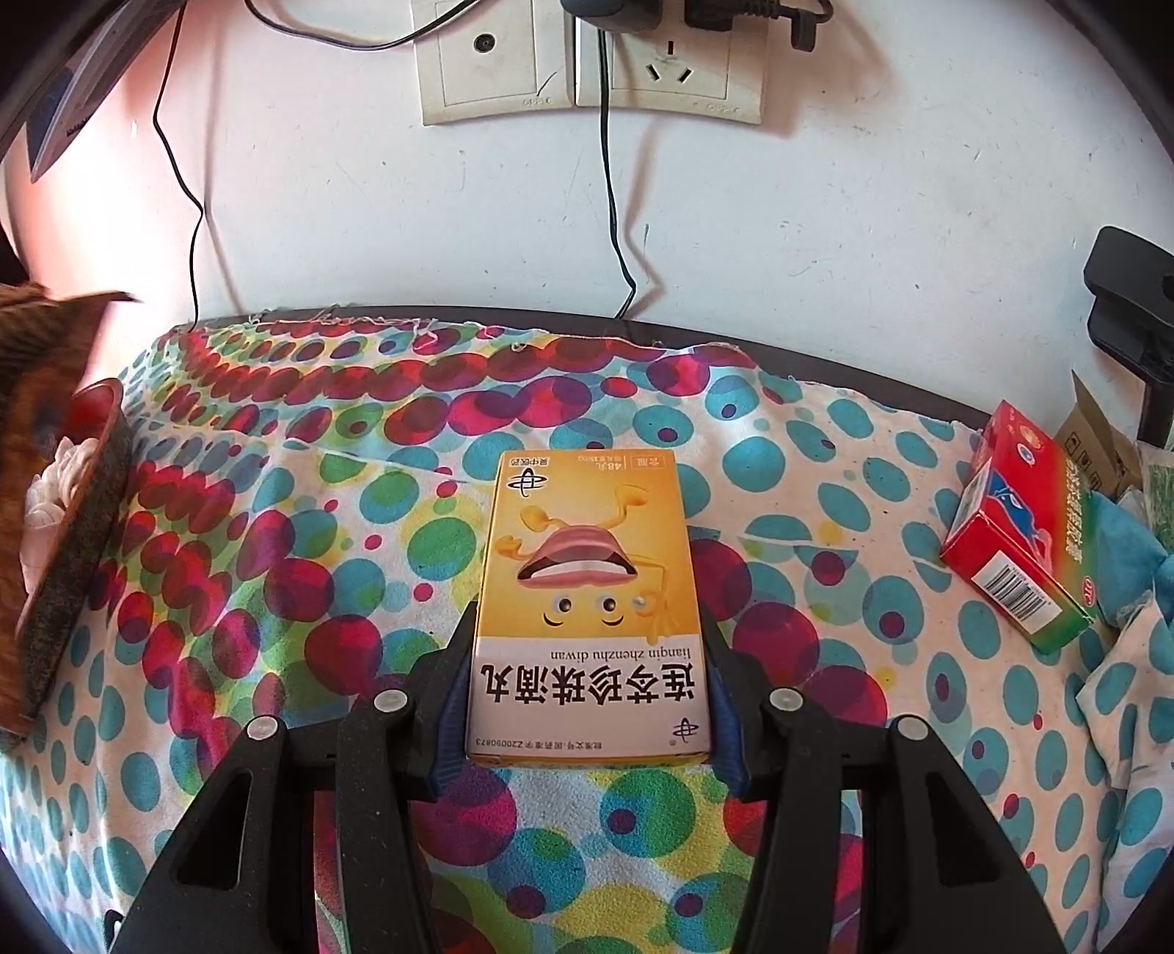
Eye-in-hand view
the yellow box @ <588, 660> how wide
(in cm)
It measures about 5.3 cm.
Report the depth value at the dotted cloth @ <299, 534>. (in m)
Approximately 0.155 m.
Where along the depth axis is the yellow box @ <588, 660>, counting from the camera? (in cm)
I'd estimate 9.6 cm.
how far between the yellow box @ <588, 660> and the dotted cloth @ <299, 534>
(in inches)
I'd say 5.2 in.
